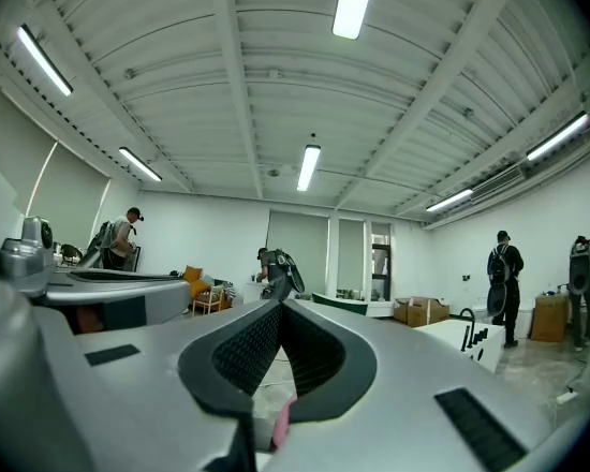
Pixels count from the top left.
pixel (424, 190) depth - 2.85 metres
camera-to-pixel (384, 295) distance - 4.10 metres
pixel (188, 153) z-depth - 2.38 metres
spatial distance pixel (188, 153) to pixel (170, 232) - 2.17 metres
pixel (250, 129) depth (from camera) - 1.75 metres
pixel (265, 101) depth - 1.44 metres
